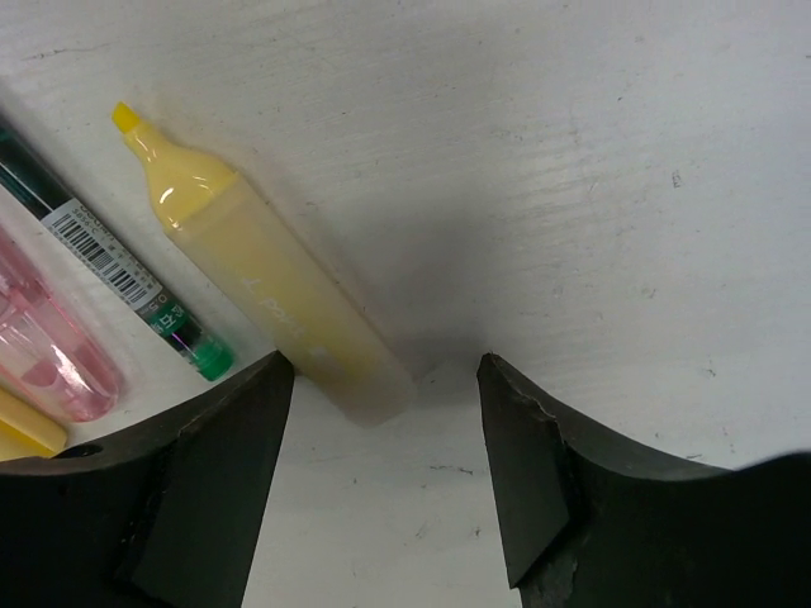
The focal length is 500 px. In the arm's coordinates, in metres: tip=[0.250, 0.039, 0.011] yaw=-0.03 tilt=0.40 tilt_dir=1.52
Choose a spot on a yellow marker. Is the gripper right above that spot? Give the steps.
Yellow marker: at (212, 214)
Going straight down, the gripper lands at: (384, 366)
Gap right in the picture ≈ -0.039 m
Gap up in the picture ≈ 0.051 m
Picture right, in the arm's axes = (cos(yaw), sin(yaw)) = (cos(-0.03), sin(-0.03)) = (1.000, -0.030)
Picture up, in the arm's axes = (-sin(yaw), cos(yaw)) = (0.030, 1.000)
Move = gap right × picture right + gap up × picture up = -0.039 × (1.000, -0.030) + 0.051 × (0.030, 1.000) = (-0.037, 0.052) m
Goal = tip + move = (0.250, 0.039) + (-0.037, 0.052) = (0.213, 0.091) m
Length of the move = √((-0.037)² + 0.052²) = 0.064 m
Lined up (within 0.02 m)? 0.064 ≥ 0.02, so no
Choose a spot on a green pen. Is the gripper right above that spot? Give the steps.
Green pen: at (27, 177)
Going straight down, the gripper lands at: (384, 366)
Gap right in the picture ≈ -0.082 m
Gap up in the picture ≈ 0.059 m
Picture right, in the arm's axes = (cos(yaw), sin(yaw)) = (cos(-0.03), sin(-0.03)) = (1.000, -0.030)
Picture up, in the arm's axes = (-sin(yaw), cos(yaw)) = (0.030, 1.000)
Move = gap right × picture right + gap up × picture up = -0.082 × (1.000, -0.030) + 0.059 × (0.030, 1.000) = (-0.080, 0.061) m
Goal = tip + move = (0.250, 0.039) + (-0.080, 0.061) = (0.170, 0.100) m
Length of the move = √((-0.080)² + 0.061²) = 0.101 m
Lined up (within 0.02 m)? 0.101 ≥ 0.02, so no
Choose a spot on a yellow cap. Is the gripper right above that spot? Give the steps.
Yellow cap: at (124, 119)
Going straight down, the gripper lands at: (384, 366)
Gap right in the picture ≈ -0.059 m
Gap up in the picture ≈ 0.070 m
Picture right, in the arm's axes = (cos(yaw), sin(yaw)) = (cos(-0.03), sin(-0.03)) = (1.000, -0.030)
Picture up, in the arm's axes = (-sin(yaw), cos(yaw)) = (0.030, 1.000)
Move = gap right × picture right + gap up × picture up = -0.059 × (1.000, -0.030) + 0.070 × (0.030, 1.000) = (-0.057, 0.072) m
Goal = tip + move = (0.250, 0.039) + (-0.057, 0.072) = (0.193, 0.111) m
Length of the move = √((-0.057)² + 0.072²) = 0.092 m
Lined up (within 0.02 m)? 0.092 ≥ 0.02, so no
